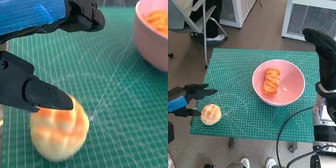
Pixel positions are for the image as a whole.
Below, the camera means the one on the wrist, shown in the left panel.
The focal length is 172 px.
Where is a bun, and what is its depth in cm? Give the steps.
Position in the image: (59, 134)
Opposite edges: (32, 143), (88, 118)
Apparent span = sqrt((88 - 32)**2 + (143 - 118)**2) = 61 px
True span ~ 6.8 cm
Depth = focal length * true span / apparent span = 172 * 6.8 / 61 = 19.2 cm
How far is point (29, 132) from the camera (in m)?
0.227
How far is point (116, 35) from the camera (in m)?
0.412
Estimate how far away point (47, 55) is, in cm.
33.5
